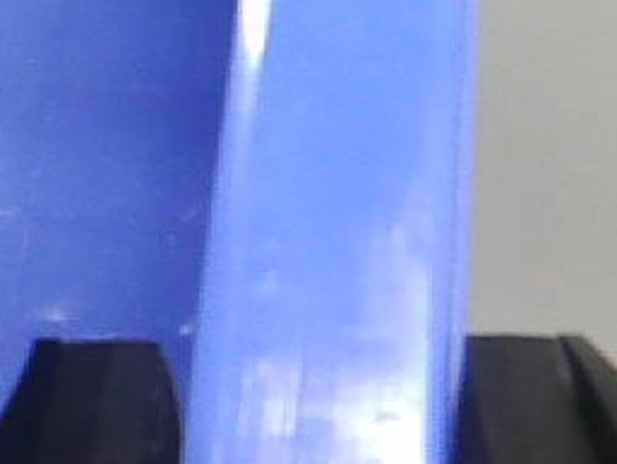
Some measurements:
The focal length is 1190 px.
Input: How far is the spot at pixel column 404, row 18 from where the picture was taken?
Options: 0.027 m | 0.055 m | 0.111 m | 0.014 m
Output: 0.111 m
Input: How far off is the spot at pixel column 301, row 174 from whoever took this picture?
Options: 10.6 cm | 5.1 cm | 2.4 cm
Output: 10.6 cm
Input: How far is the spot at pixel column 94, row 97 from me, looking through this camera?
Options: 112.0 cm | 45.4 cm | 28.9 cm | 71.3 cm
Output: 28.9 cm
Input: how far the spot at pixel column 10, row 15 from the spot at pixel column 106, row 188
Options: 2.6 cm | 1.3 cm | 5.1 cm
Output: 5.1 cm
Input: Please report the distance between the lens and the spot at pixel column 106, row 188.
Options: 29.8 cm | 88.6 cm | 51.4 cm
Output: 29.8 cm
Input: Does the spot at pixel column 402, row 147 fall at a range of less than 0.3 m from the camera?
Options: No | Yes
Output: Yes
